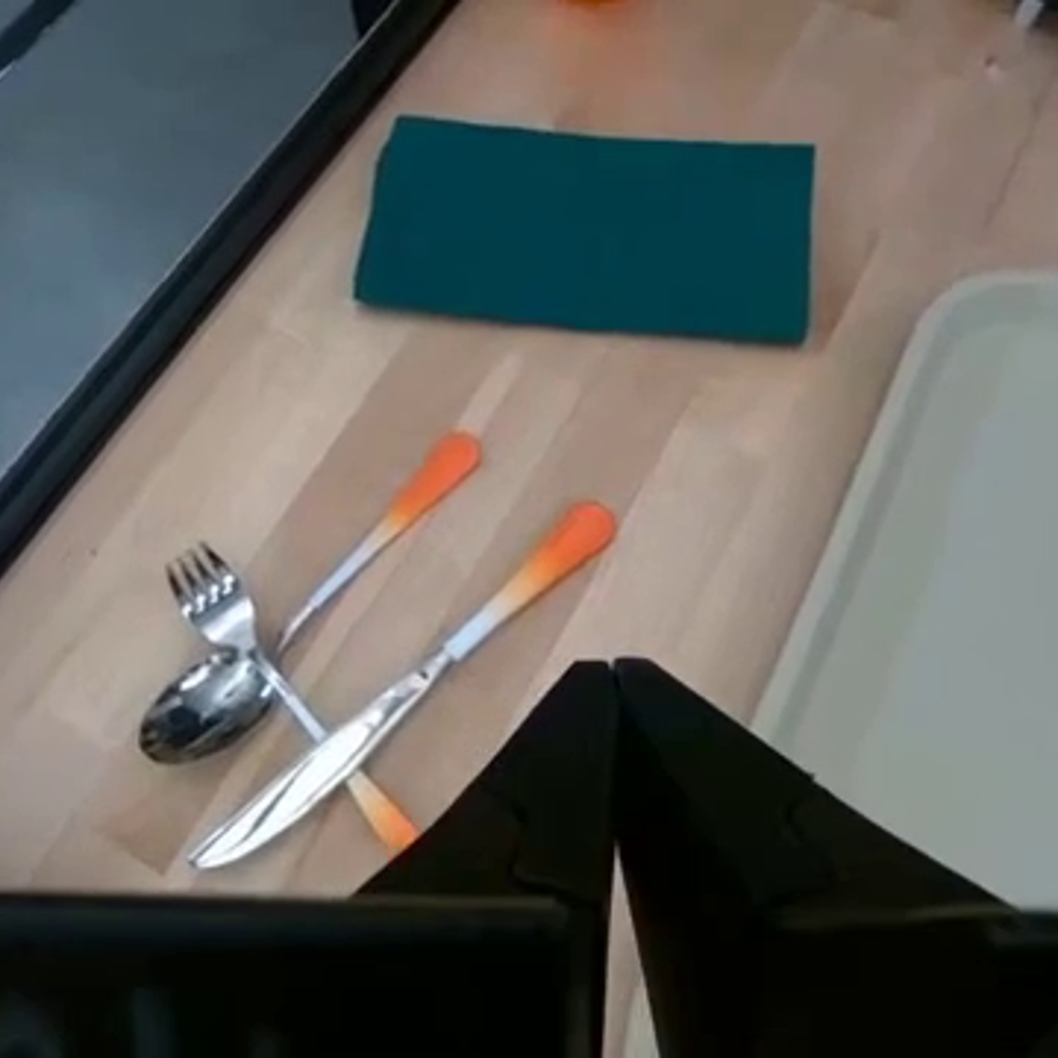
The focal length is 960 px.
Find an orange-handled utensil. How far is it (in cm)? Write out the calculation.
Position in the image: (577, 542)
Edges: (214, 865), (607, 511)
Apparent size = sqrt((607 - 214)**2 + (865 - 511)**2) = 529 px
Real size ~ 22.8 cm
Depth = focal length * real size / apparent size = 960 * 22.8 / 529 = 41.4 cm
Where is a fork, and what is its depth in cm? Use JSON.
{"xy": [204, 583], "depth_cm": 42.9}
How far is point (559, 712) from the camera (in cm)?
9.0
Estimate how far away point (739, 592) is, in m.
0.430
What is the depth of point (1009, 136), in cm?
53.5
